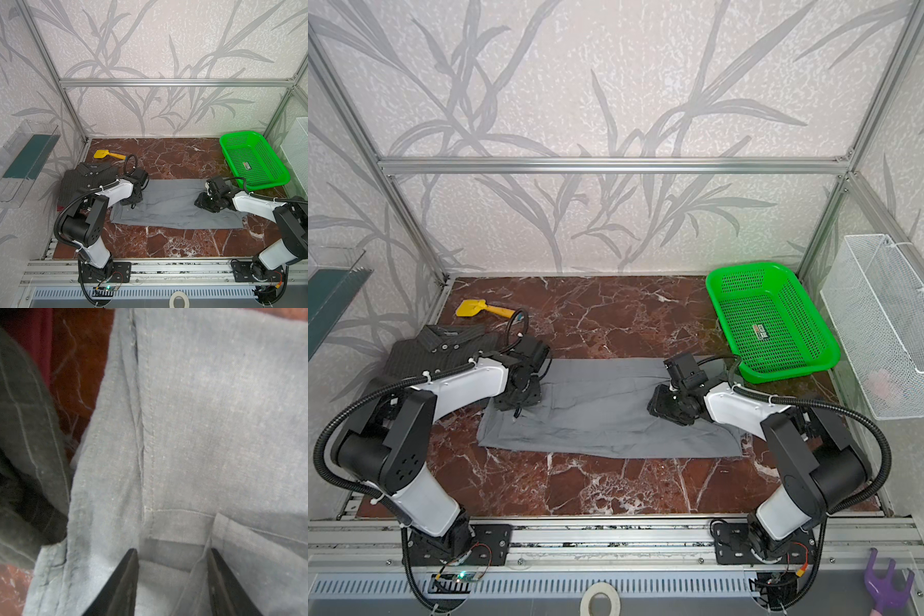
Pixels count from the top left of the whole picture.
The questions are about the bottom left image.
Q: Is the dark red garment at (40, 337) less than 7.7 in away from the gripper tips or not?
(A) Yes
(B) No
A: (A) Yes
